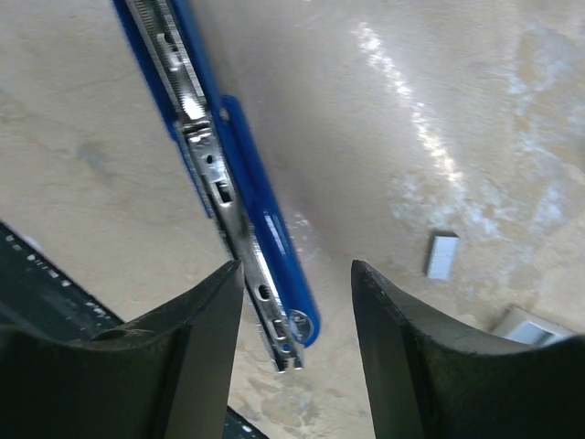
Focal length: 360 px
Please report the distance between the lens and the point at [32, 290]. Tell me briefly.
212 mm or so.
Give me the depth of the point at [526, 214]. Tell me briefly.
Roughly 191 mm from the viewpoint.
What's the straight distance from the point at [248, 311] over to the point at [443, 197]? Tell me briefly.
They're about 131 mm apart.
So how far away from us is the point at [475, 264] in this picture? Tell me briefly.
About 205 mm.
From the point at [305, 245], how far is the point at [32, 290]? Tell me briefly.
Best guess: 166 mm.
Need depth of the point at [248, 311] from the camera. Tell me briefly.
Depth: 221 mm.
The point at [239, 214] or the point at [305, 245]: which one is farther away from the camera? Tell me briefly.
The point at [305, 245], I'd say.
